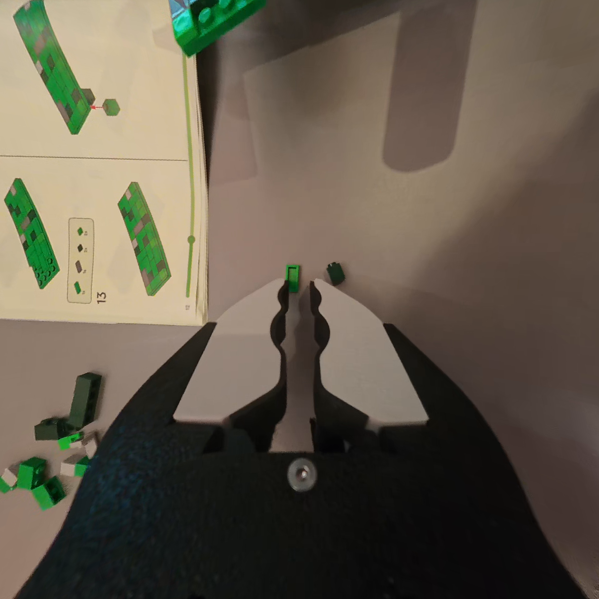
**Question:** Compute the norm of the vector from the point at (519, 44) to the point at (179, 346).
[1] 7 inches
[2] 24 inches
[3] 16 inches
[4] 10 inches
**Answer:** 4

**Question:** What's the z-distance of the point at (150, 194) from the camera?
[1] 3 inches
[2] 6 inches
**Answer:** 2

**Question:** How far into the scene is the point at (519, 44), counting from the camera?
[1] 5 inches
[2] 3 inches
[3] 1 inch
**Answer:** 1

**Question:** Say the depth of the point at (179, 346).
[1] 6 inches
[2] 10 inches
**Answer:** 1

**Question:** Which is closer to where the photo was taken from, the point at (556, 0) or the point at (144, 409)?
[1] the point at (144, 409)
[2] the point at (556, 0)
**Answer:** 1

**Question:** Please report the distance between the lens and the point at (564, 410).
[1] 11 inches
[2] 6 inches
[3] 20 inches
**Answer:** 2

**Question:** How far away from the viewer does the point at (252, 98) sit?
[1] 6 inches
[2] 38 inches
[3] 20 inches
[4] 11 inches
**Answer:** 1

